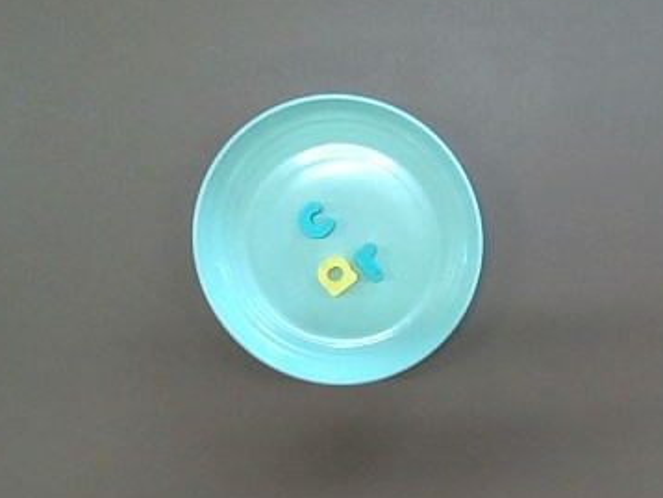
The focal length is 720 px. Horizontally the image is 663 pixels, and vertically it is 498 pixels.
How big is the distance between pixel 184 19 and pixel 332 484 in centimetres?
34.7

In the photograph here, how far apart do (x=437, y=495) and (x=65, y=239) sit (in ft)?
1.082

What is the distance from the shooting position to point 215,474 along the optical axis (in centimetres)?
54.5

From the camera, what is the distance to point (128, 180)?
536 millimetres

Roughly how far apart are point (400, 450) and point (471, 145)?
0.229m

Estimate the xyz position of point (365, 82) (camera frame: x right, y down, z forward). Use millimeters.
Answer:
(25, -114, 508)

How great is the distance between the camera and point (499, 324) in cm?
50.7

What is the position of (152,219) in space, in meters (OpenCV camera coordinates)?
(-0.125, -0.020, 0.535)

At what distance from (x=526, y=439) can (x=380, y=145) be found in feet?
0.784

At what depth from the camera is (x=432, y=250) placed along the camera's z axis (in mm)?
503

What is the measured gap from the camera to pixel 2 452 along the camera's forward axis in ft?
1.856

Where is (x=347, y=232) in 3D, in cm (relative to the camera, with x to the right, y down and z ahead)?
(1.2, -1.1, 51.2)

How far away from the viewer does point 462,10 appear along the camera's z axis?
1.624 feet

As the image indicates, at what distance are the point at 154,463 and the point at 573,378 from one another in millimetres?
321

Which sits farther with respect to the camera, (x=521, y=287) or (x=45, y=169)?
(x=45, y=169)

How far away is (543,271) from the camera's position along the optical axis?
50.0cm

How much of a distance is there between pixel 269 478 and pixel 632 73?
0.393m

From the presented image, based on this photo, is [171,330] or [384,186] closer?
[384,186]

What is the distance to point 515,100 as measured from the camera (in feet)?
1.622

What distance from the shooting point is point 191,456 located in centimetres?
54.6
